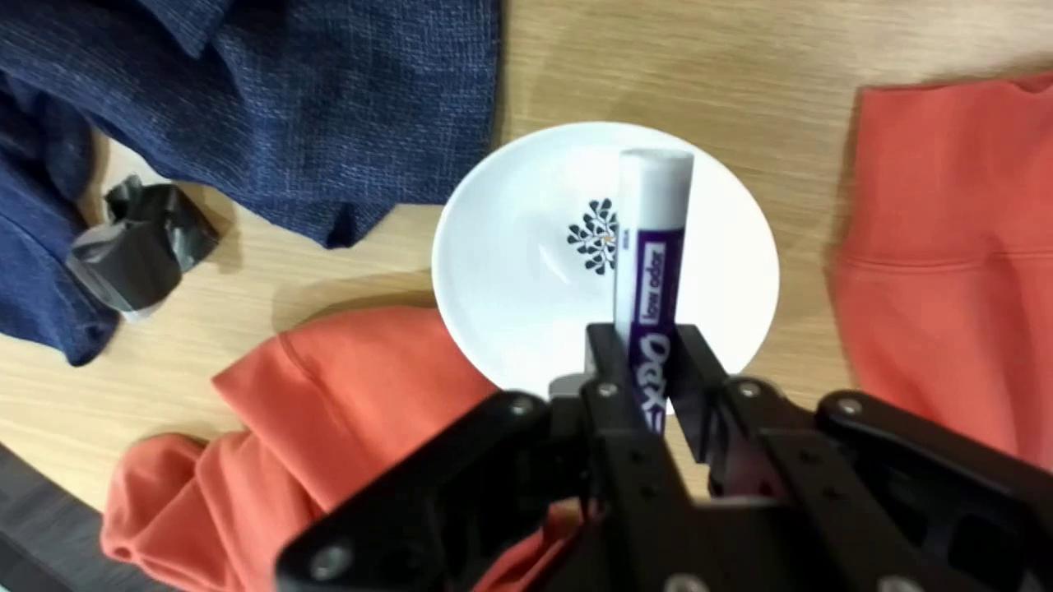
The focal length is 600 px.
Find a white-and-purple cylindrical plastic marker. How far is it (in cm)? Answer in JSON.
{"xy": [652, 169], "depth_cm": 14.1}
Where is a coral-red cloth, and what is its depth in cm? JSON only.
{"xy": [944, 261], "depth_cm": 26.4}
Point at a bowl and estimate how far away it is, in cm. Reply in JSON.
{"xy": [528, 223], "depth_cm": 30.6}
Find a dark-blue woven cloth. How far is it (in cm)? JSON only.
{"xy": [305, 104], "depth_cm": 28.0}
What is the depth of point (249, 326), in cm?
39.3
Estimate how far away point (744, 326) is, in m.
0.27
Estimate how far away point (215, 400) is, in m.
0.43
